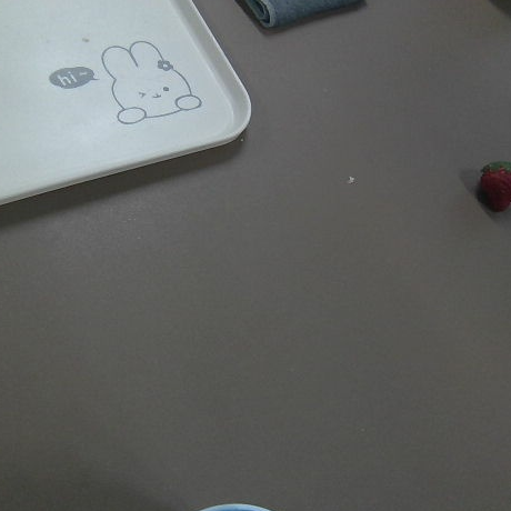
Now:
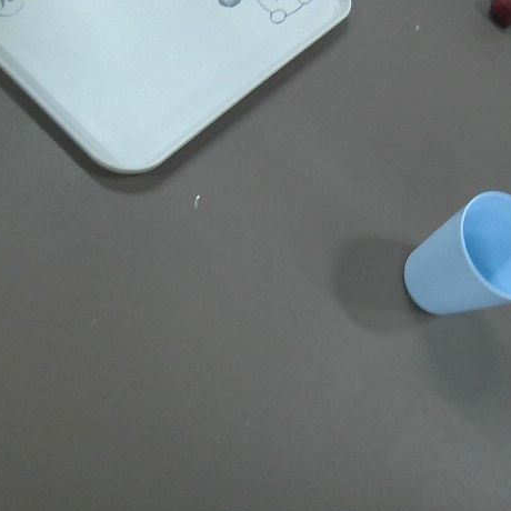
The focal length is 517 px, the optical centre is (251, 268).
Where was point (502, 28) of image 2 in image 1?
[492, 211]
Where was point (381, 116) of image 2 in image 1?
[227, 288]
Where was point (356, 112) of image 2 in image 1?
[185, 273]
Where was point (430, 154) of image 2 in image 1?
[285, 368]
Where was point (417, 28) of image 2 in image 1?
[350, 180]
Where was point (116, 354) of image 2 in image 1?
out of view
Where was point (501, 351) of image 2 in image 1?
out of view
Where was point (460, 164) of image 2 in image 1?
[332, 397]
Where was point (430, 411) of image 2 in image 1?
out of view
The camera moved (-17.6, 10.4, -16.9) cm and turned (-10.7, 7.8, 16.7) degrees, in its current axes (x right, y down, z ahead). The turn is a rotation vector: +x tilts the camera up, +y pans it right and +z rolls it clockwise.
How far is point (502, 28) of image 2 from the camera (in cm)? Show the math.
Match in image 1: (492, 211)
Lens distortion: small
Corrected for the turn = (492, 211) rotated by (10.7, -7.8, -16.7) degrees = (381, 59)
Disparity in x = 381 - 502 = -121 px
Pixels from centre = 381 - 251 = 130 px
Depth = (focal length · move right - pixels from centre · move ahead) / disparity = (517 · (-17.6) - 130 · (-16.9)) / (-121) = (-9099.2 - (-2197)) / (-121) = -6902.2 / (-121) = 57.0 cm
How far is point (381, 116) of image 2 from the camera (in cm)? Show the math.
Match in image 1: (227, 288)
Lens distortion: small
Corrected for the turn = (227, 288) rotated by (10.7, -7.8, -16.7) degrees = (149, 208)
Disparity in x = 149 - 381 = -232 px
Pixels from centre = 149 - 251 = -102 px
Depth = (focal length · move right - pixels from centre · move ahead) / disparity = (517 · (-17.6) - (-102) · (-16.9)) / (-232) = (-9099.2 - 1723.8) / (-232) = -10823 / (-232) = 46.7 cm
